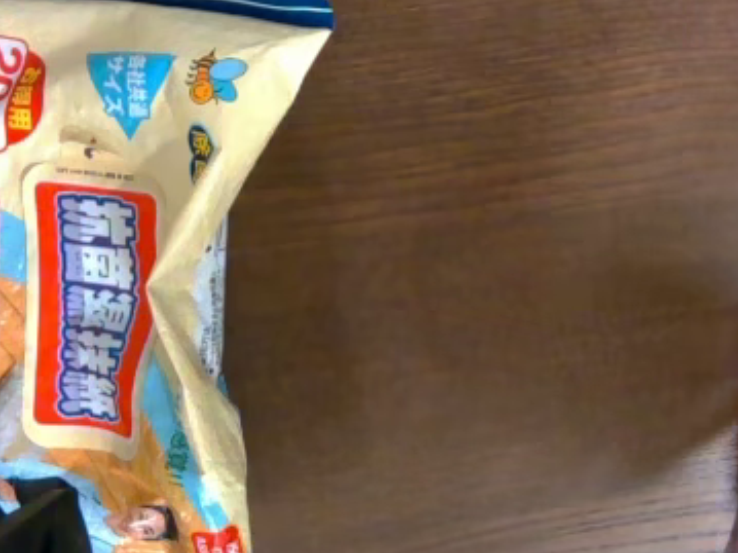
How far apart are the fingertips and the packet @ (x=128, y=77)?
approx. 173 millimetres
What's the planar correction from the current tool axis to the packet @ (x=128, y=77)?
left by 90 millimetres, up by 40 millimetres
